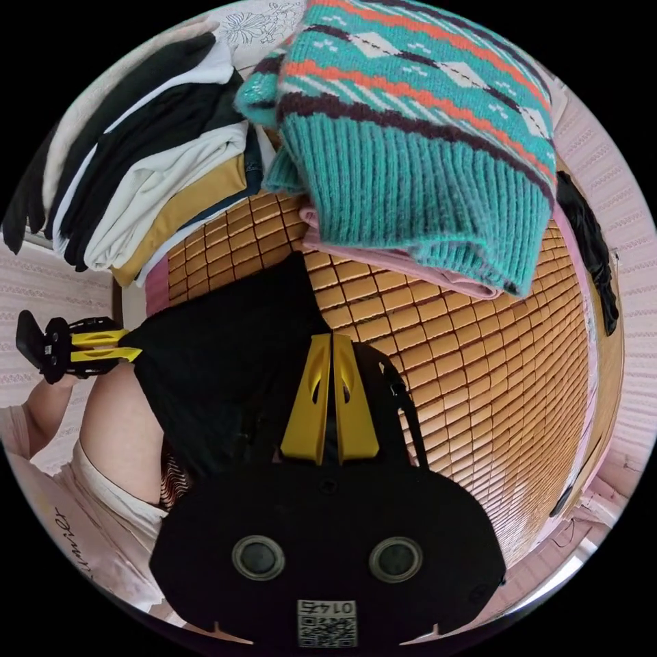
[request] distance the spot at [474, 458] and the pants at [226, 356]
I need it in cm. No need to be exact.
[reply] ~39 cm
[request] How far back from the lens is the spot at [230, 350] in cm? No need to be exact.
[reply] ~22 cm
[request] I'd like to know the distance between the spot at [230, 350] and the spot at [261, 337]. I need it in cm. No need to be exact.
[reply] ~5 cm
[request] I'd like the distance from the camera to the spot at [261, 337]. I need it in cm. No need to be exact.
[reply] ~21 cm
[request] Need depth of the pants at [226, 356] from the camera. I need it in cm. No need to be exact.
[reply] ~22 cm
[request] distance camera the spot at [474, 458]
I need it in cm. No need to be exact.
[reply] ~20 cm
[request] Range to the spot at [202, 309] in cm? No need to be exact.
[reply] ~22 cm
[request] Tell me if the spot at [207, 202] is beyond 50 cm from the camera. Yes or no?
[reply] no
